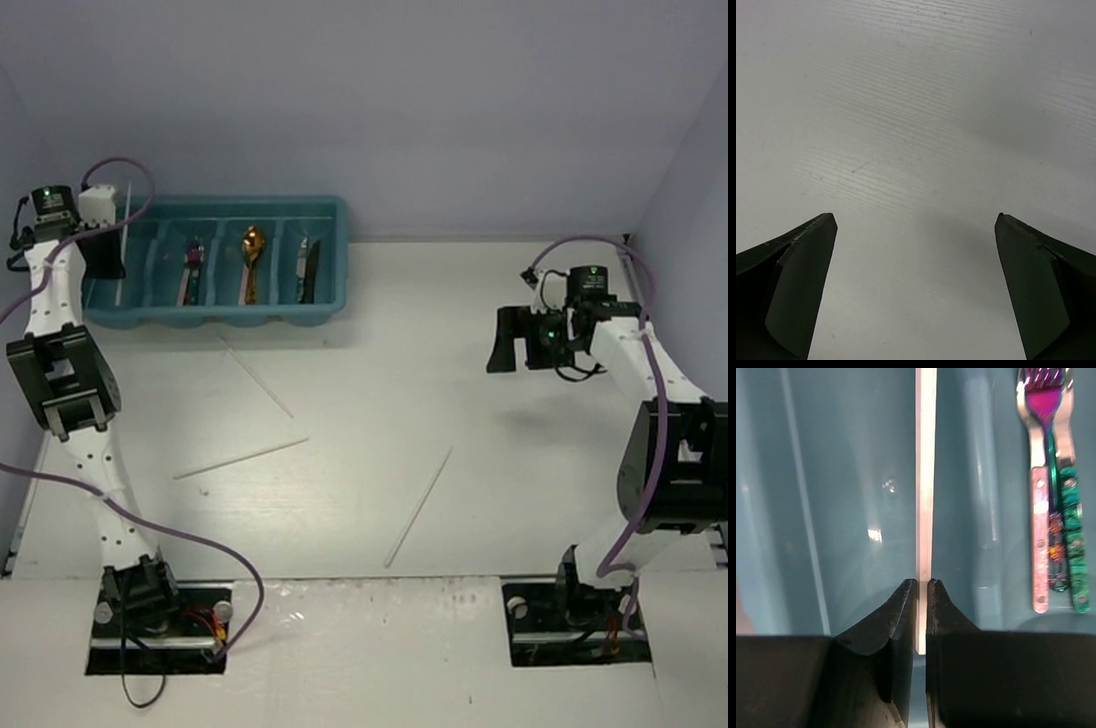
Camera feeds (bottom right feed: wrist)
Based on this photo, what's the distance between the chopstick at [926, 480] and the forks at [1051, 518]? (in m)
=> Estimated: 0.151m.
Depth reading at the forks at [1051, 518]? (in m)
=> The camera is 0.221m from the forks at [1051, 518].
Please tell me whether the chopstick at [926, 480] or the surface at [847, 484] is farther from the camera.
=> The surface at [847, 484] is further.
Determine the additional camera distance of the surface at [954, 584] over the surface at [967, 390]. (in m)
=> Something like 0.063m.
Is the surface at [1093, 523] in excess of 0.3m from the lens? (yes/no)
=> No.
From the camera, how far is the surface at [803, 518]? (in m)
=> I'd estimate 0.192m.
Please tell me the depth of the surface at [829, 585] as seen from the camera. (in m)
=> I'd estimate 0.209m.
What is the distance between the surface at [829, 585] and the surface at [1038, 528], measured point to point? (in m)
=> That's roughly 0.160m.
